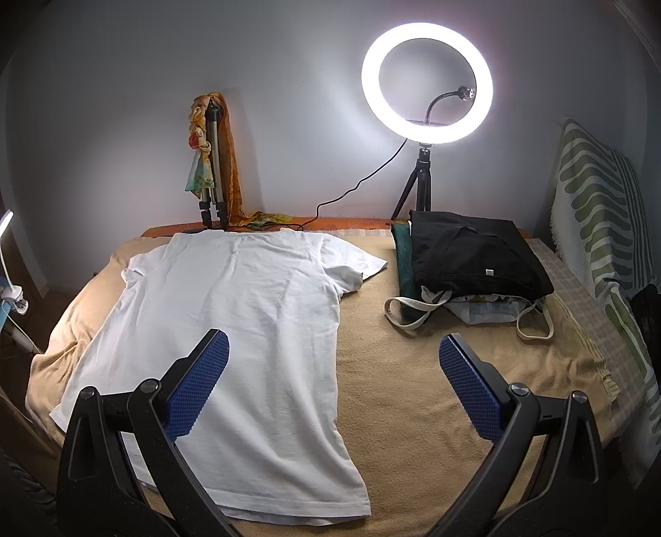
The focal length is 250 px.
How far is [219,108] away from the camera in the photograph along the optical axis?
458 millimetres

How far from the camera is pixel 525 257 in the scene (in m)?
0.360

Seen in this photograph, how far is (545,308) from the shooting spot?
0.334 metres

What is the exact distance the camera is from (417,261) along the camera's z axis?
368 millimetres

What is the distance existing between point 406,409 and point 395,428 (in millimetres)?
27

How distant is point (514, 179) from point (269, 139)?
0.680 metres

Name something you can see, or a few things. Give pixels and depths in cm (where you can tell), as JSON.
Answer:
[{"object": "cloth tote bag", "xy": [475, 310], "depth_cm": 34.0}, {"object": "blanket", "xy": [434, 372], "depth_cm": 27.3}, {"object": "lit ring light", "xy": [428, 83]}, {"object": "striped cushion", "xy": [599, 207]}]

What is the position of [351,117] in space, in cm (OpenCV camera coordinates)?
(5.0, -33.1, 51.5)

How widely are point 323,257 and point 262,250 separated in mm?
120

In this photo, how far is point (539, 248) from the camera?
0.546m

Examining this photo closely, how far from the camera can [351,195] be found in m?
0.618

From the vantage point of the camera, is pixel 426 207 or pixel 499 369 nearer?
pixel 499 369

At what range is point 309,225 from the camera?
2.002ft

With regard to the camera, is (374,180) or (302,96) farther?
(374,180)

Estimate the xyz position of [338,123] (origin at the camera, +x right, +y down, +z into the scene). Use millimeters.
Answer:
(19, -319, 523)

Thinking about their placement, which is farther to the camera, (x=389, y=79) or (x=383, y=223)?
(x=383, y=223)

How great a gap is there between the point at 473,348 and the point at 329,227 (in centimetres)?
41.4

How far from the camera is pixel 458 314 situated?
1.136 feet
